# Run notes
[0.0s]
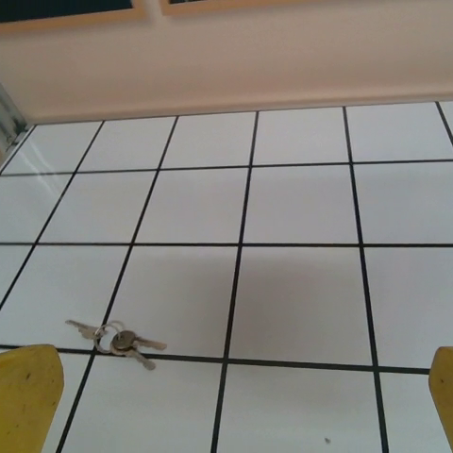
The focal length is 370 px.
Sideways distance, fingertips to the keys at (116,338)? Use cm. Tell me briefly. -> Roughly 9.4cm to the left for the keys at (116,338).
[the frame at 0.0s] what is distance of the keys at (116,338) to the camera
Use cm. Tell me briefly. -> Around 27.6cm.
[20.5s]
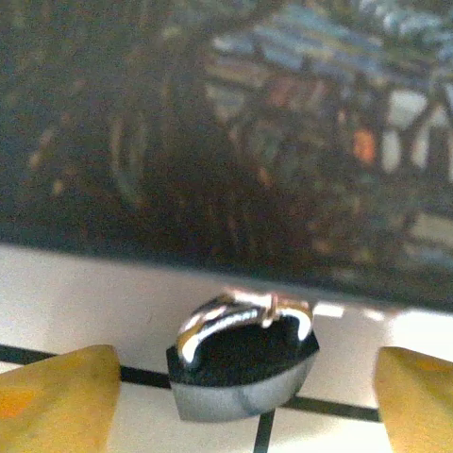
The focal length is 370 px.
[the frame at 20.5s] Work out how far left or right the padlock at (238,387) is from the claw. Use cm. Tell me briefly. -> 0.2cm to the left, approximately.
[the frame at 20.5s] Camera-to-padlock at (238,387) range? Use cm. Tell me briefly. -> Roughly 8.0cm.
